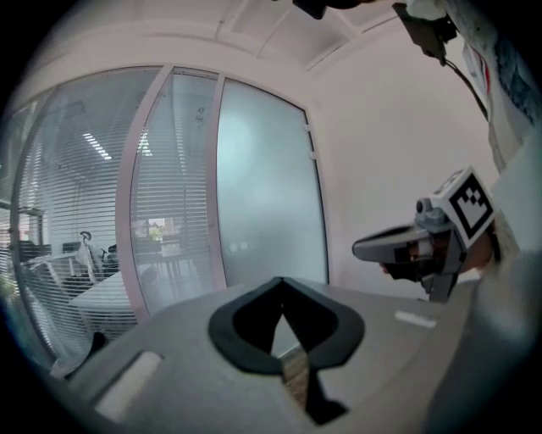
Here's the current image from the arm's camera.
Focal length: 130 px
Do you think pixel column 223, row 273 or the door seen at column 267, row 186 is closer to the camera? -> pixel column 223, row 273
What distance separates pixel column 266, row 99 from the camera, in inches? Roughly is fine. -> 35
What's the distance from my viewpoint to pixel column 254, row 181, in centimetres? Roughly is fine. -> 76
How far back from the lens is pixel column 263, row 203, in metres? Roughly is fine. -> 0.78
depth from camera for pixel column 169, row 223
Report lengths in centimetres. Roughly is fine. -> 48
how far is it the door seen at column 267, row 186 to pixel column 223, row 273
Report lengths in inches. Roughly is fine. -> 22
